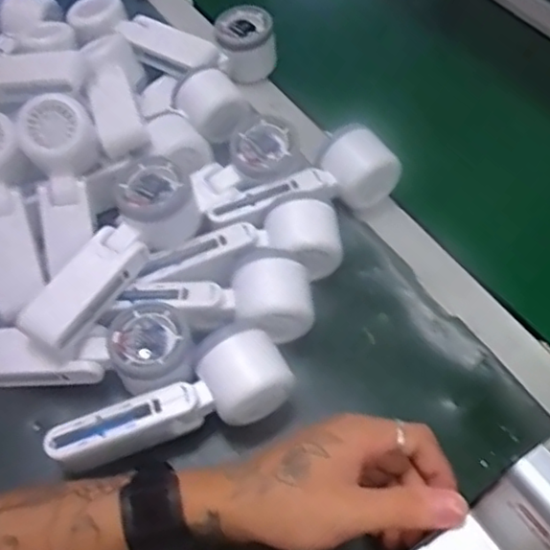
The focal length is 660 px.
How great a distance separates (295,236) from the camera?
51.3cm

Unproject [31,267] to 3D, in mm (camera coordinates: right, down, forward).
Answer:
(-196, -6, 527)

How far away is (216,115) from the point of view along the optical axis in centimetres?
59.9

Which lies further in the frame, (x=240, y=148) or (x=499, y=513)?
(x=240, y=148)

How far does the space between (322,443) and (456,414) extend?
15.0 centimetres

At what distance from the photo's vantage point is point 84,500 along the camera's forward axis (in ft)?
1.241

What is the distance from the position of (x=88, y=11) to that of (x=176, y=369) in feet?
1.227

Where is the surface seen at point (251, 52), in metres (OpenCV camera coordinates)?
(-0.023, -0.215, 0.642)

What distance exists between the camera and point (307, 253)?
517 mm

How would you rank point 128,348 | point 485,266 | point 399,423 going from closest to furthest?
1. point 399,423
2. point 128,348
3. point 485,266

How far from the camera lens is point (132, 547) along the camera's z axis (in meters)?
0.374

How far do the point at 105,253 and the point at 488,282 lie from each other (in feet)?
3.216

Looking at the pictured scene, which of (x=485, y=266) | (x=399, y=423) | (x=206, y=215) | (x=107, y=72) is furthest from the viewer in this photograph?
(x=485, y=266)

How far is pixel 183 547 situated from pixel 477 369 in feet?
0.826

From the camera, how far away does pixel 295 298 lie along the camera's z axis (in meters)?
0.480

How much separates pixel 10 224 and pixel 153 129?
0.140 m

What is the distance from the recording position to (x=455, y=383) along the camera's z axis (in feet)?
1.637

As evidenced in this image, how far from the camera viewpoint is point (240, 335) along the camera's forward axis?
454mm

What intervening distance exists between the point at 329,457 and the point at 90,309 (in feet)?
0.663

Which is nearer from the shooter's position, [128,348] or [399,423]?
[399,423]

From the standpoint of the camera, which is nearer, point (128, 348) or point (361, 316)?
point (128, 348)

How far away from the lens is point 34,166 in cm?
50.4

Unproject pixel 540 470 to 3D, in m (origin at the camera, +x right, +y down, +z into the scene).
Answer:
(0.124, 0.091, 0.314)
